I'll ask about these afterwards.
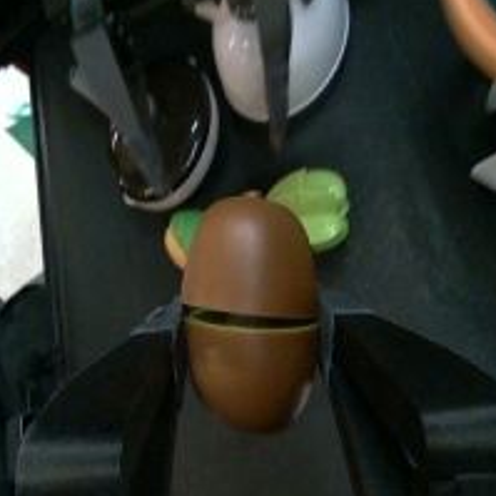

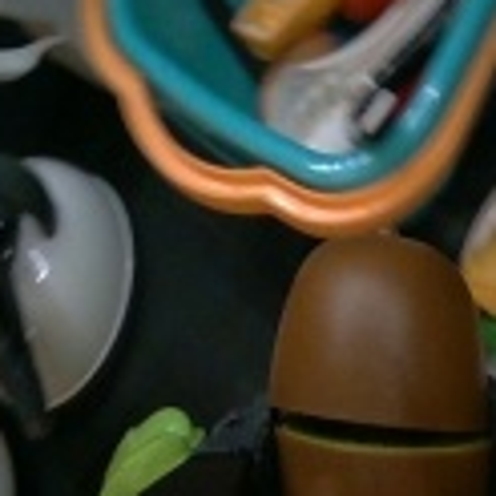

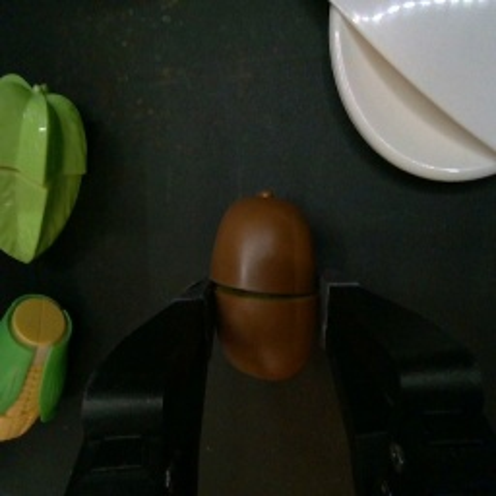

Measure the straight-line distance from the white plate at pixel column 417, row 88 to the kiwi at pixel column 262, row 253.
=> Approx. 3.6 inches.
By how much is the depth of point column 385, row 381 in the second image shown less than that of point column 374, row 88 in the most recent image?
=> 1.2 inches.
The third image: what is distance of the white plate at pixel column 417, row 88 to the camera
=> Approx. 5.4 inches.
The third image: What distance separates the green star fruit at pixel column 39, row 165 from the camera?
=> Approx. 5.7 inches.
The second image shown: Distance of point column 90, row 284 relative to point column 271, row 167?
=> Approx. 6.3 inches.
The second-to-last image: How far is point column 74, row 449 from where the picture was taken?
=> Approx. 15.2 inches.
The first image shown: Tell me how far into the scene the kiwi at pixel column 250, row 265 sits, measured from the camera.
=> Approx. 4.6 inches.
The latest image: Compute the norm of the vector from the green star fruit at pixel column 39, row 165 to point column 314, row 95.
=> Approx. 5.4 inches.
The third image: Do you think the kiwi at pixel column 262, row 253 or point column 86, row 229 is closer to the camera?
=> The kiwi at pixel column 262, row 253.
